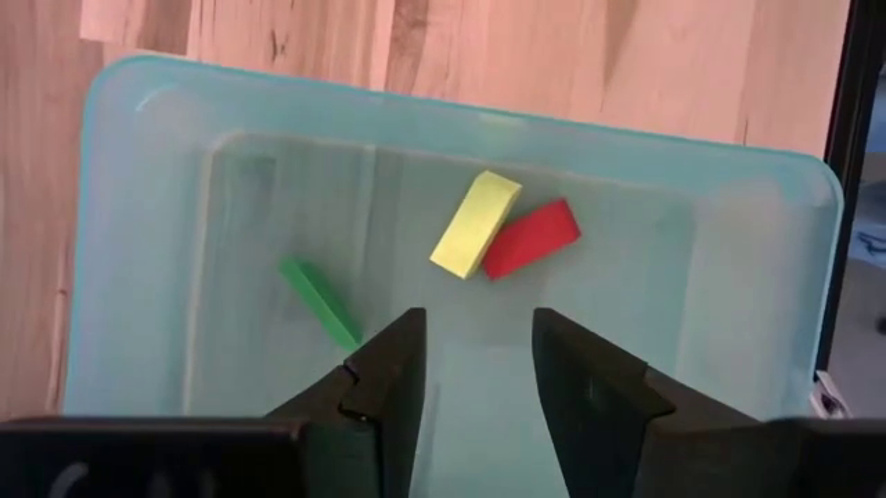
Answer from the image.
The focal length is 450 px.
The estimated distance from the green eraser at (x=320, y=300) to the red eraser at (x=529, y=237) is 10.0 centimetres.
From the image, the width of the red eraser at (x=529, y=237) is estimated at 2.1 centimetres.
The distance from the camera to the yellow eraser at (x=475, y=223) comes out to 20.3 centimetres.
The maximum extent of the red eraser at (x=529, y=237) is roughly 4.9 centimetres.
